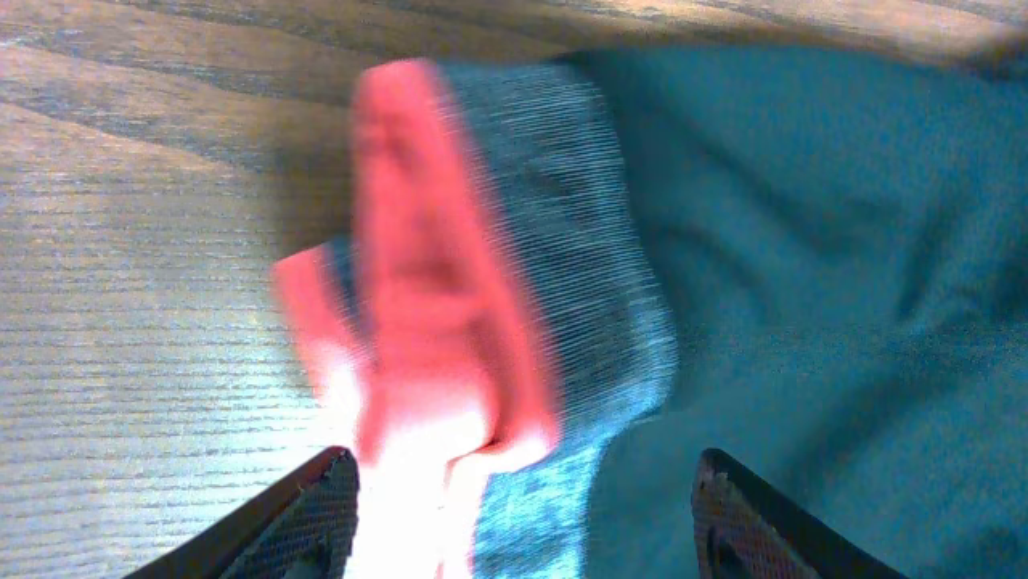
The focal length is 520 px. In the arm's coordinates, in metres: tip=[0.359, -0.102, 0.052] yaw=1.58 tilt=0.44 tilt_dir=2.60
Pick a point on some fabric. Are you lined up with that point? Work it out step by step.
Fabric: pixel (744, 230)
Where the gripper would land: (463, 386)
Gap right in the picture ≈ 0.092 m
Gap up in the picture ≈ 0.048 m
Picture right, in the arm's axes = (cos(yaw), sin(yaw)) = (cos(1.58), sin(1.58)) = (-0.009, 1.000)
Picture up, in the arm's axes = (-sin(yaw), cos(yaw)) = (-1.000, -0.009)
Move = gap right * picture right + gap up * picture up = 0.092 * (-0.009, 1.000) + 0.048 * (-1.000, -0.009) = (-0.049, 0.092) m
Goal = tip + move = (0.359, -0.102) + (-0.049, 0.092) = (0.310, -0.010) m
Length of the move = sqrt((-0.049)^2 + 0.092^2) = 0.104 m
Lined up (within 0.02 m)? 0.104 >= 0.02, so no
